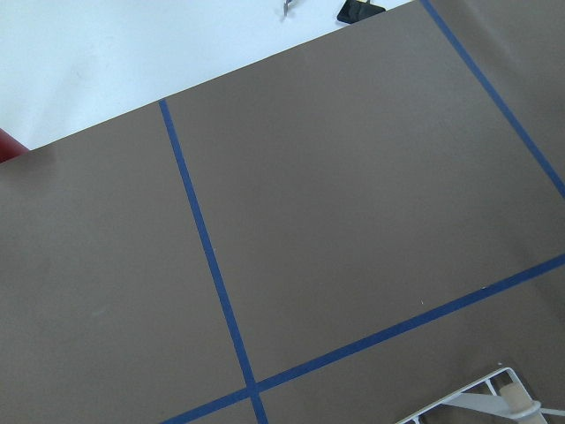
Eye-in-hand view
### Camera-to-surface at (372, 231) range?
(1) 27.6 cm
(2) 47.3 cm
(3) 81.0 cm
2

### The surface at (207, 270) and the surface at (214, 253): distance?
(1) 7.8 cm
(2) 4.1 cm
(3) 2.1 cm
(4) 1.1 cm
3

### Q: distance between the surface at (372, 231) and the surface at (347, 158)?
(1) 5.6 cm
(2) 10.0 cm
2

### Roughly how far is the surface at (440, 147) from the surface at (246, 324) in the actual scene?
(1) 61.4 cm
(2) 43.8 cm
(3) 31.2 cm
3

### Tell me how far into the scene the surface at (440, 147) sits, measured from the camera.
(1) 104.9 cm
(2) 50.0 cm
(3) 219.9 cm
2

### Need depth of the surface at (246, 324) from the camera.
(1) 4.5 cm
(2) 9.7 cm
(3) 45.3 cm
(4) 20.9 cm
3

### The surface at (207, 270) — depth?
(1) 24.8 cm
(2) 48.1 cm
2

